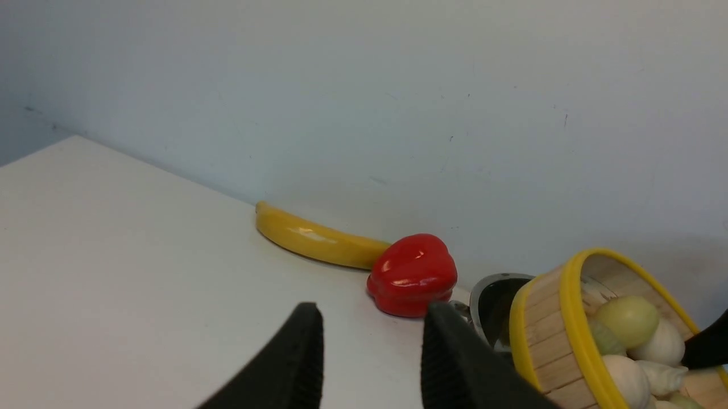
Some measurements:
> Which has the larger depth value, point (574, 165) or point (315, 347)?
point (574, 165)
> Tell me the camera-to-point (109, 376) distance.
313 millimetres
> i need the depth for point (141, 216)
473 millimetres
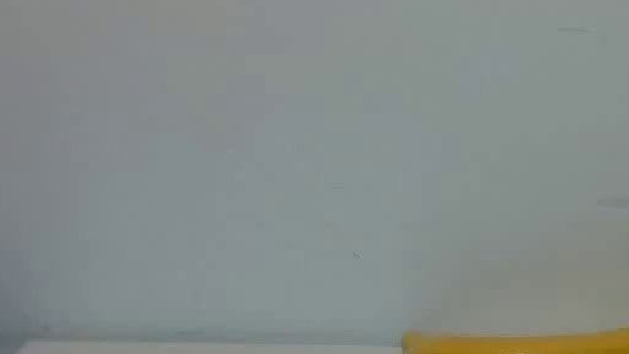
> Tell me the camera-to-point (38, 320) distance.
652 millimetres
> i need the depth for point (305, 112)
573 millimetres
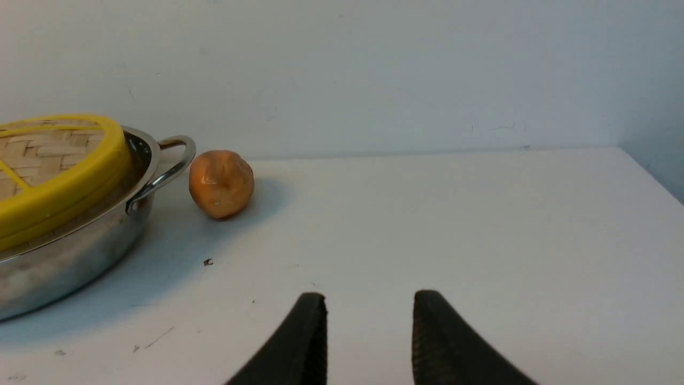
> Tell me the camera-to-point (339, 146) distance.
594 millimetres
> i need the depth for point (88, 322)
377 millimetres
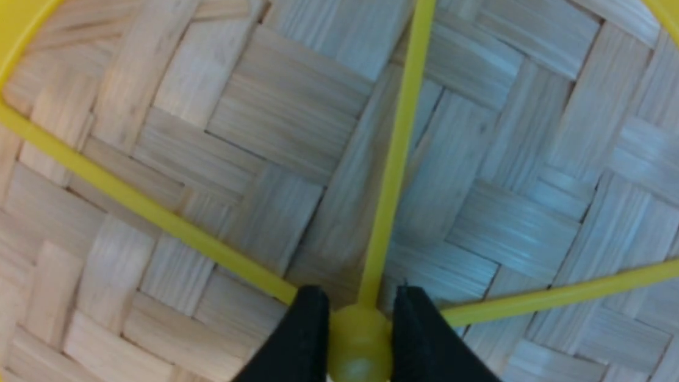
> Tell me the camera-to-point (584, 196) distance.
135 millimetres
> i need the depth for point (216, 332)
135 millimetres
